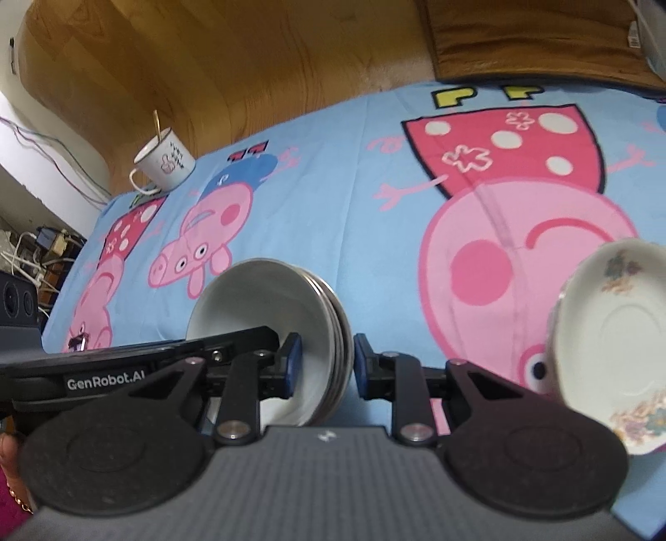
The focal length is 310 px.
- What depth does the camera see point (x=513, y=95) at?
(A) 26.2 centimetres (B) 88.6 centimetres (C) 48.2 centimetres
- A
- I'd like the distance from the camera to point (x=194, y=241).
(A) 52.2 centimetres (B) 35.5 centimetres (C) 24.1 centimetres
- B
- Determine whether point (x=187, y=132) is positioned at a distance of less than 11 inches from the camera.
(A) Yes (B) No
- B
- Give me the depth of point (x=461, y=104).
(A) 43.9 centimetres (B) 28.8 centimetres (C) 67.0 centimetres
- B
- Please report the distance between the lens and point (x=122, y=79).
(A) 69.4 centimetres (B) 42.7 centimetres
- B
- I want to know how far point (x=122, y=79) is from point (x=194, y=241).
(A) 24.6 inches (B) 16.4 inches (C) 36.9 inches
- B
